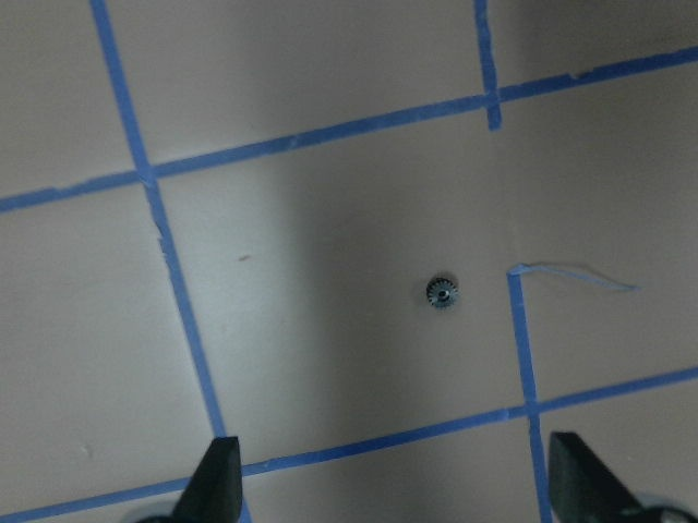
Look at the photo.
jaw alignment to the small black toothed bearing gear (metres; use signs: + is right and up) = +0.053, +0.013
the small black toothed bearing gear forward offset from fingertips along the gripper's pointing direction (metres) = 0.216
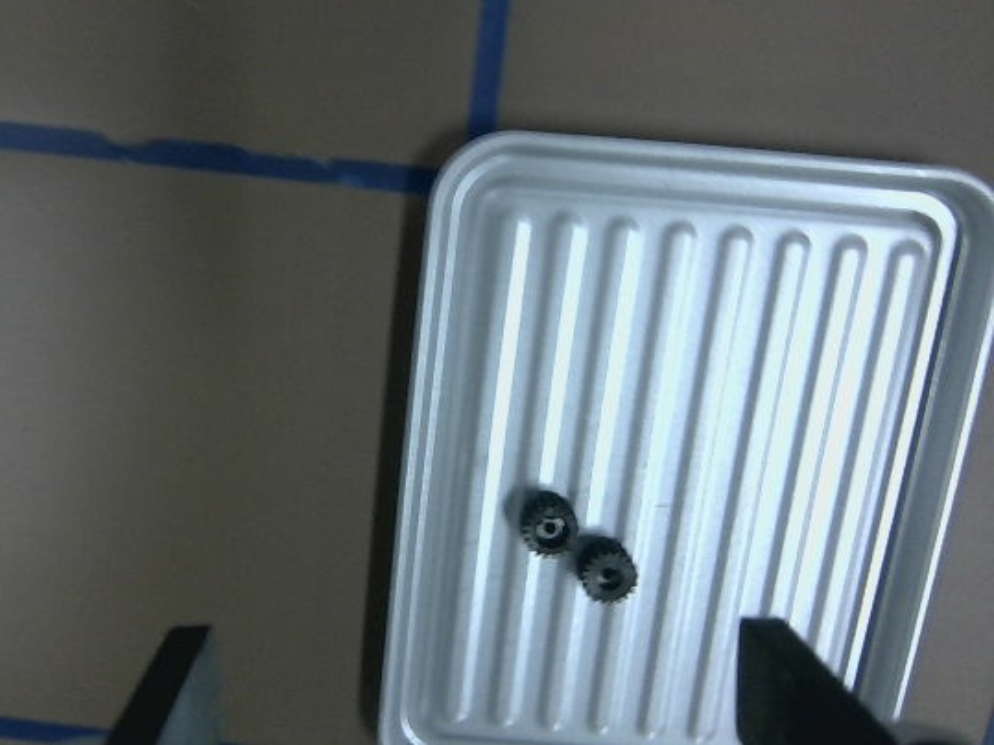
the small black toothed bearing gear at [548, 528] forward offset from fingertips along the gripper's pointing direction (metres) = 0.158
